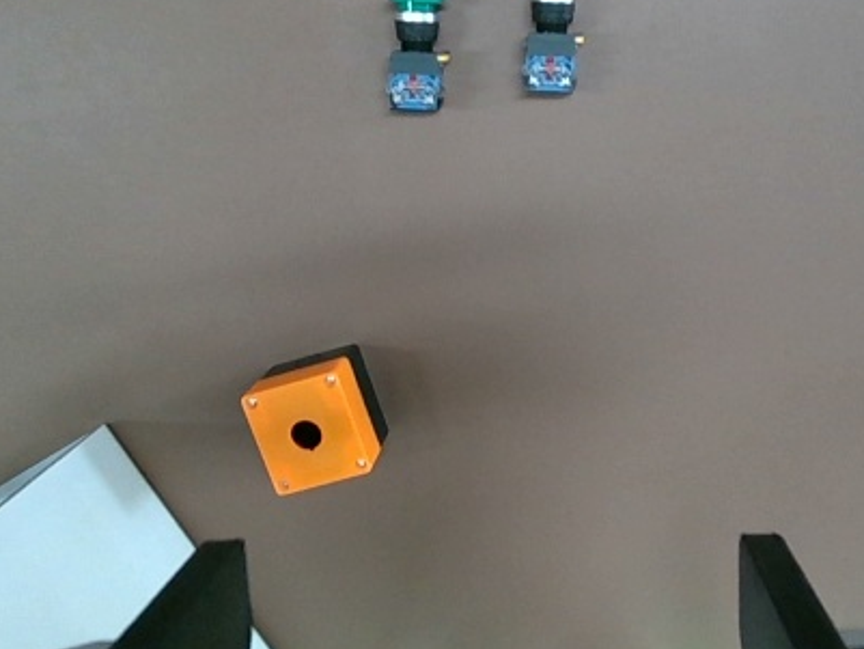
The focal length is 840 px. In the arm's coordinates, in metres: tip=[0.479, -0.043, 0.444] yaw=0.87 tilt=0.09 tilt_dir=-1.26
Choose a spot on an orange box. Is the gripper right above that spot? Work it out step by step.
Orange box: pixel (313, 410)
Where the gripper would land: (557, 210)
Gap right in the picture ≈ -0.168 m
Gap up in the picture ≈ -0.129 m
Picture right, in the arm's axes = (cos(yaw), sin(yaw)) = (cos(0.87), sin(0.87)) = (0.645, 0.764)
Picture up, in the arm's axes = (-sin(yaw), cos(yaw)) = (-0.764, 0.645)
Move = gap right * picture right + gap up * picture up = -0.168 * (0.645, 0.764) + (-0.129) * (-0.764, 0.645) = (-0.010, -0.212) m
New position = tip + move = (0.479, -0.043) + (-0.010, -0.212) = (0.469, -0.255) m
Distance to move = sqrt((-0.010)^2 + (-0.212)^2) = 0.212 m
Lined up (within 0.02 m)? 0.212 >= 0.02, so no
